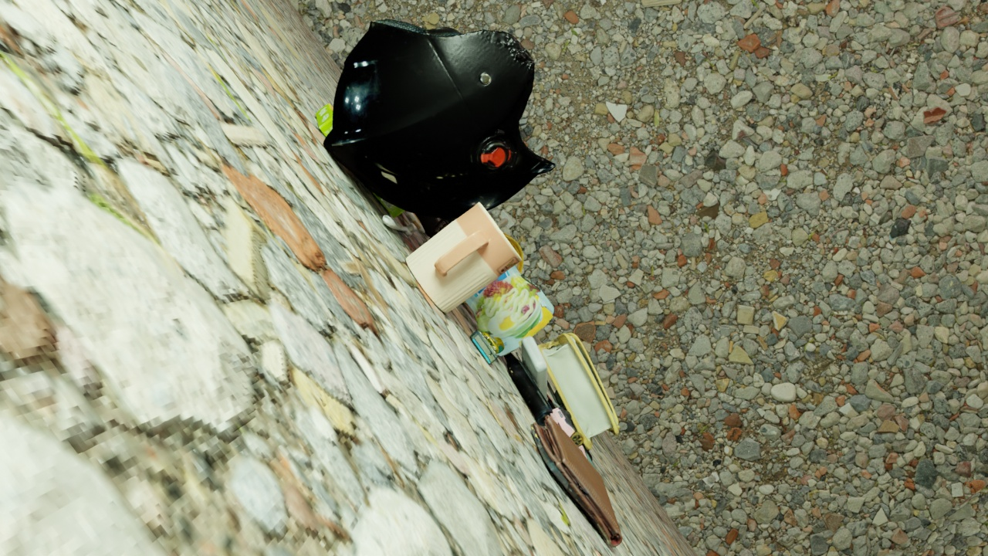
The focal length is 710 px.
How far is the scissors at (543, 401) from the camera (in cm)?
115.6
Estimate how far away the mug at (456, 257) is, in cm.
78.2
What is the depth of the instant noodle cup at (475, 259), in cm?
107.1
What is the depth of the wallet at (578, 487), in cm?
76.3
